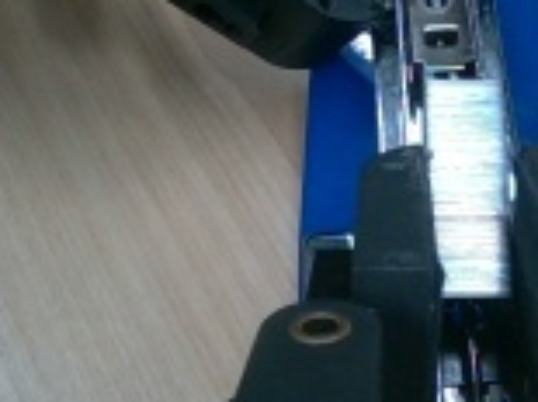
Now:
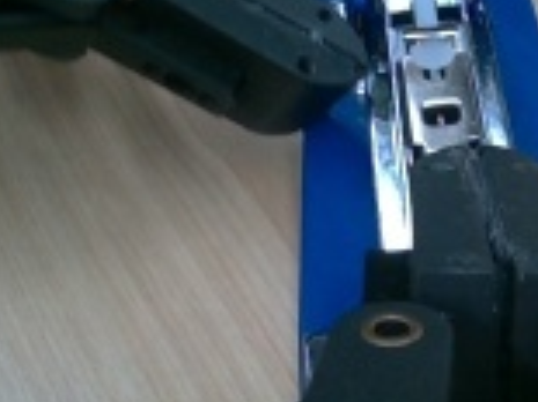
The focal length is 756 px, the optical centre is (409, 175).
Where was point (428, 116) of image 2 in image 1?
[428, 38]
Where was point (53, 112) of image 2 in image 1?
[74, 34]
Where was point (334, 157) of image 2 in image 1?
[341, 82]
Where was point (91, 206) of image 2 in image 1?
[108, 120]
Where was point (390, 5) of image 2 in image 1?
out of view
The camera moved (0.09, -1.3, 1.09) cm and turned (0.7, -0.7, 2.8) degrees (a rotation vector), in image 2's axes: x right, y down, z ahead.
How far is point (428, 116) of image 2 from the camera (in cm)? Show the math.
Same point in image 1: (428, 38)
Lens distortion: small
Without the rotation = (428, 38) rotated by (-0.7, 0.7, -2.8) degrees = (431, 46)
Shift in y = 46 - 116 = -70 px
Pixels from centre = 46 - 175 = -129 px
Depth = (focal length * move down - pixels from centre * move ahead) / shift = (756 * (-1.3) - (-129) * 1.09) / (-70) = (-982.8 - (-140.61)) / (-70) = -842.19 / (-70) = 12.0 cm
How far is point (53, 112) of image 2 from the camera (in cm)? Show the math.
Same point in image 1: (74, 34)
Lens distortion: small
Without the rotation = (74, 34) rotated by (-0.7, 0.7, -2.8) degrees = (79, 60)
Shift in y = 60 - 112 = -52 px
Pixels from centre = 60 - 175 = -115 px
Depth = (focal length * move down - pixels from centre * move ahead) / shift = (756 * (-1.3) - (-115) * 1.09) / (-52) = (-982.8 - (-125.35)) / (-52) = -857.45 / (-52) = 16.5 cm
